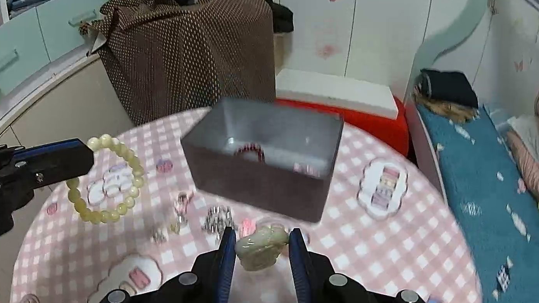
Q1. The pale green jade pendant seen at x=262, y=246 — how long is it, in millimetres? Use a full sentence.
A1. Judging from the image, the pale green jade pendant seen at x=262, y=246 is about 32 millimetres long.

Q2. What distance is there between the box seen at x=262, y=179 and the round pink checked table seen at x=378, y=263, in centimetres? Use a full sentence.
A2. The box seen at x=262, y=179 and the round pink checked table seen at x=378, y=263 sit about 13.4 centimetres from each other.

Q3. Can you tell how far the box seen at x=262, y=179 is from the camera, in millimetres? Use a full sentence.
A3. The box seen at x=262, y=179 is at a depth of 207 millimetres.

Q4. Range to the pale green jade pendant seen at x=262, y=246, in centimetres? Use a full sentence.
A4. The pale green jade pendant seen at x=262, y=246 is at a depth of 12.1 centimetres.

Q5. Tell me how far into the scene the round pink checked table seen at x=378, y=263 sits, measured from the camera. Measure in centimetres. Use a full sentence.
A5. Along the camera's viewing axis, the round pink checked table seen at x=378, y=263 is 19.2 centimetres out.

